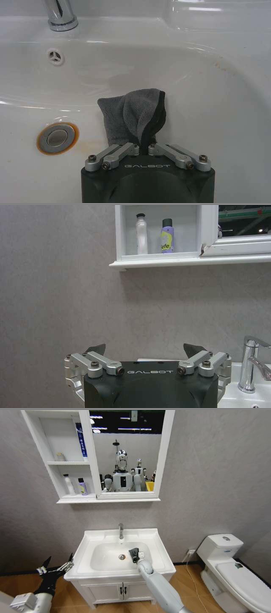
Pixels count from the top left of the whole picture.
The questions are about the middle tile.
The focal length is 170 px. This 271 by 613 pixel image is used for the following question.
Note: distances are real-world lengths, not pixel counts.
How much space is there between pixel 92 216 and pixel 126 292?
0.320 meters

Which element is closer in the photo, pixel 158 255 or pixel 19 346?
pixel 158 255

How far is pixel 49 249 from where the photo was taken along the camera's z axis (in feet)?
2.202

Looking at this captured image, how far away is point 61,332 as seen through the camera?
0.714m

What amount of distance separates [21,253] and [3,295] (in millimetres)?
205

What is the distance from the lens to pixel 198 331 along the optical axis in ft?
2.095

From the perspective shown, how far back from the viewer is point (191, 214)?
2.015 ft

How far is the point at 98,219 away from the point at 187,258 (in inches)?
14.70

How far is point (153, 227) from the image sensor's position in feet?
2.099

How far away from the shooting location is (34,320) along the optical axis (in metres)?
0.723

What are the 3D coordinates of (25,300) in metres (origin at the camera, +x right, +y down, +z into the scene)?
(-0.482, -0.041, 0.716)

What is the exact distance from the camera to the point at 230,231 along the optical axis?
0.555 metres

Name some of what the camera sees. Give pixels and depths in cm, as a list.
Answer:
- lowest cabinet (156, 258): 53.2 cm

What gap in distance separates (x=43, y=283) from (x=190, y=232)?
62.3cm

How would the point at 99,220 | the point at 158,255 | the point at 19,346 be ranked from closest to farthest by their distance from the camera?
the point at 158,255
the point at 99,220
the point at 19,346

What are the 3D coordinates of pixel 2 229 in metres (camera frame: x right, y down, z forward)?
(-0.560, -0.336, 0.688)

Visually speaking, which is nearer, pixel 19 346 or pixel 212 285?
pixel 212 285

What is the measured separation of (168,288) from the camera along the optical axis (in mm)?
630
